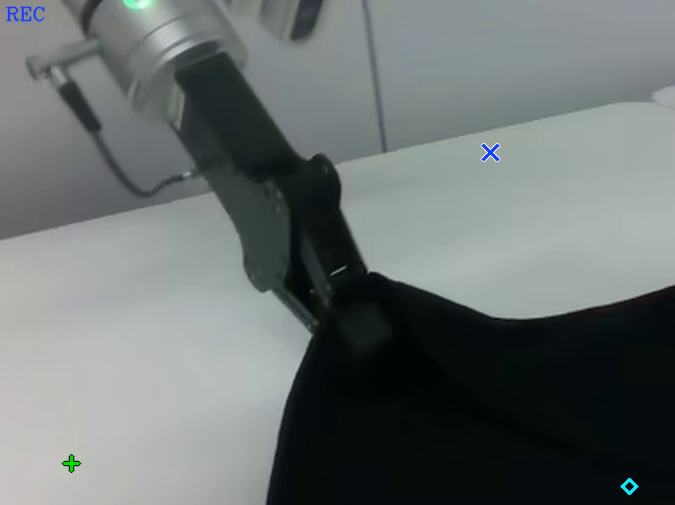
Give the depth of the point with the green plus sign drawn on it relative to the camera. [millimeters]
around 439 mm
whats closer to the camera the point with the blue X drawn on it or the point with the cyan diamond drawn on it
the point with the cyan diamond drawn on it
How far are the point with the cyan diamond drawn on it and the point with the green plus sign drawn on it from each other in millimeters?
around 218 mm
